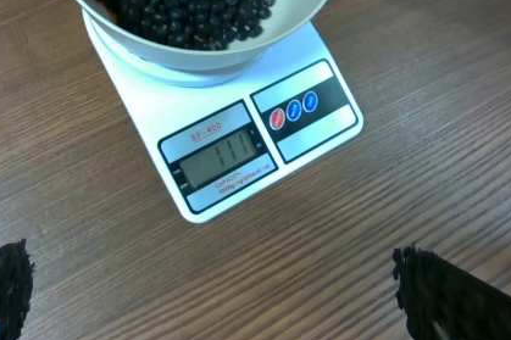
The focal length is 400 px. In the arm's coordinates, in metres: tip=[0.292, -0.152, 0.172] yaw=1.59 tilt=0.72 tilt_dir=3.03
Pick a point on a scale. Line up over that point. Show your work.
Scale: at (238, 122)
Spot straight below the gripper: (190, 243)
Gap right in the image ≈ 0.029 m
Gap up in the image ≈ 0.082 m
Image right, in the arm's axes = (cos(yaw), sin(yaw)) = (cos(1.59), sin(1.59)) = (-0.019, 1.000)
Image up, in the arm's axes = (-sin(yaw), cos(yaw)) = (-1.000, -0.019)
Move = gap right × image right + gap up × image up = 0.029 × (-0.019, 1.000) + 0.082 × (-1.000, -0.019) = (-0.083, 0.027) m
New position = tip + move = (0.292, -0.152) + (-0.083, 0.027) = (0.209, -0.125) m
Distance to move = √((-0.083)² + 0.027²) = 0.087 m
Lined up before the move (within 0.02 m)? 0.087 ≥ 0.02, so no
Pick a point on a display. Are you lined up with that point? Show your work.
Display: at (232, 150)
Spot straight below the gripper: (190, 243)
Gap right in the image ≈ 0.025 m
Gap up in the image ≈ 0.063 m
Image right, in the arm's axes = (cos(yaw), sin(yaw)) = (cos(1.59), sin(1.59)) = (-0.019, 1.000)
Image up, in the arm's axes = (-sin(yaw), cos(yaw)) = (-1.000, -0.019)
Move = gap right × image right + gap up × image up = 0.025 × (-0.019, 1.000) + 0.063 × (-1.000, -0.019) = (-0.063, 0.024) m
New position = tip + move = (0.292, -0.152) + (-0.063, 0.024) = (0.229, -0.128) m
Distance to move = √((-0.063)² + 0.024²) = 0.067 m
Lined up (within 0.02 m)? 0.067 ≥ 0.02, so no
